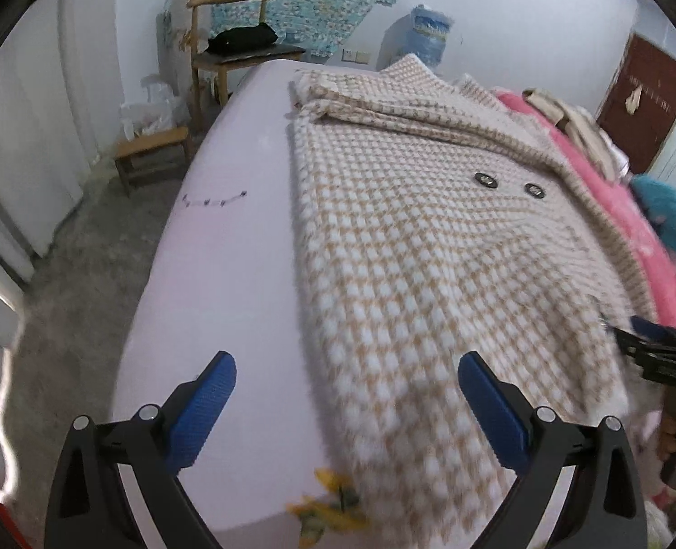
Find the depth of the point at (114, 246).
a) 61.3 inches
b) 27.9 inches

b)

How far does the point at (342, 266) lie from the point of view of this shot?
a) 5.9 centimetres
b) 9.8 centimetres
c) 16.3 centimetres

c)

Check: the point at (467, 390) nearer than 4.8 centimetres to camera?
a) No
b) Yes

a)

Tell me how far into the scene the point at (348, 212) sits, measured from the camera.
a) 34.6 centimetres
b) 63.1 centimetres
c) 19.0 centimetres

c)

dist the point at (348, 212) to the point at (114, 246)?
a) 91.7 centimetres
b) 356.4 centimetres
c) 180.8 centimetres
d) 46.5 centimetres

a)

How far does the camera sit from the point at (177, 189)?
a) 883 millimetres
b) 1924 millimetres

a)

